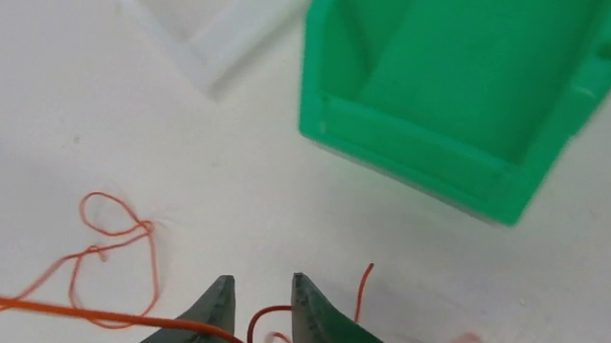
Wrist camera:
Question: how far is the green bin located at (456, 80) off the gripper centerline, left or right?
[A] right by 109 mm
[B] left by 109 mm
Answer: [A] right by 109 mm

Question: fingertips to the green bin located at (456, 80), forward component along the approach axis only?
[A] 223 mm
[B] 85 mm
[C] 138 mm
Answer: [C] 138 mm

